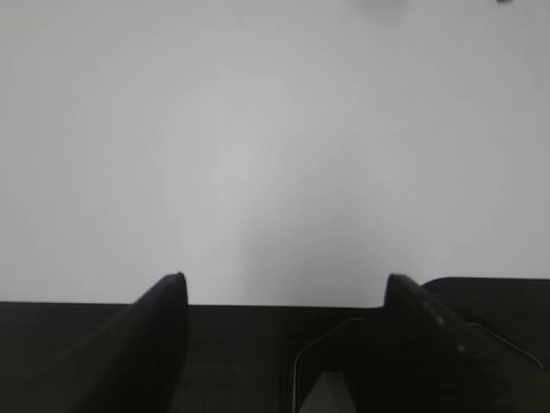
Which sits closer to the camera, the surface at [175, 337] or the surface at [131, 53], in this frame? The surface at [175, 337] is closer to the camera.
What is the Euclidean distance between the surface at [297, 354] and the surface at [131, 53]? It comes to 27.4 centimeters.
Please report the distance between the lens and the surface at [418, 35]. About 35.6 centimeters.
